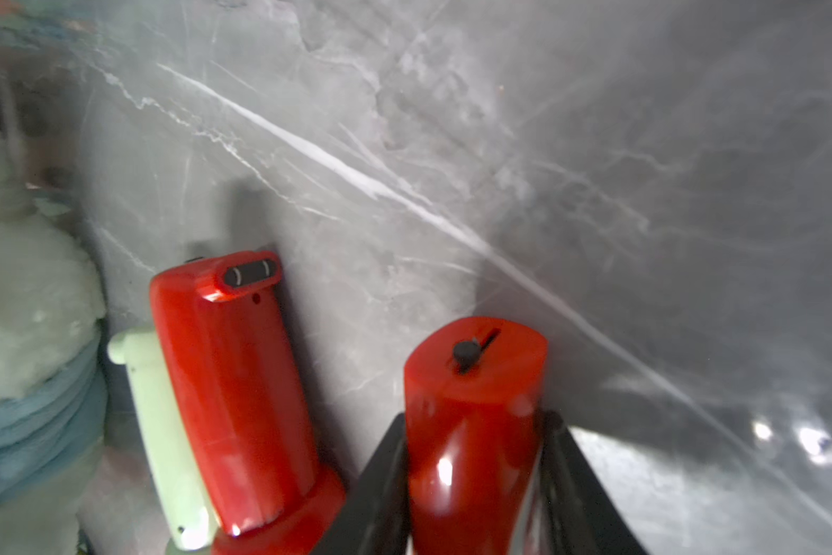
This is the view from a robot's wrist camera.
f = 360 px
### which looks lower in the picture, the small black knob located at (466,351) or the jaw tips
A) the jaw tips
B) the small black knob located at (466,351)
A)

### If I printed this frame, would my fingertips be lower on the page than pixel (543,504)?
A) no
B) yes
A)

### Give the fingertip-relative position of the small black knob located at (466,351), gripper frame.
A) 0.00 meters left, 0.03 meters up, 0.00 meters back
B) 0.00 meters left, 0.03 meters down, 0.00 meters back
A)

